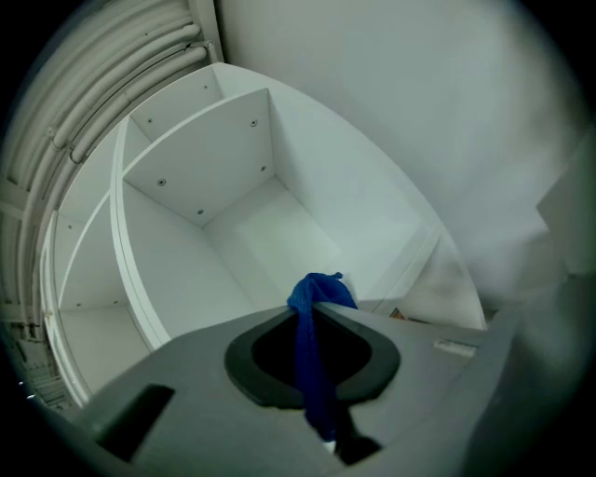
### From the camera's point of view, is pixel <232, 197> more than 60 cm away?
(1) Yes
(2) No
(2) No

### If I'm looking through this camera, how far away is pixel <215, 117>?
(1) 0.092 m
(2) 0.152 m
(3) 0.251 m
(2) 0.152 m

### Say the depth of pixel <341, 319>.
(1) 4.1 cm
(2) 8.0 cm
(2) 8.0 cm

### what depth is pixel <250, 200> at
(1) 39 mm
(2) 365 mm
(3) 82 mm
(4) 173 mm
(2) 365 mm

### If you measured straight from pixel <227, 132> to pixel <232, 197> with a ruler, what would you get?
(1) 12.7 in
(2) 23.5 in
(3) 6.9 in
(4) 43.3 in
(3) 6.9 in

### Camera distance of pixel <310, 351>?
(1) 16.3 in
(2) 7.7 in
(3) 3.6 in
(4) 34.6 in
(3) 3.6 in

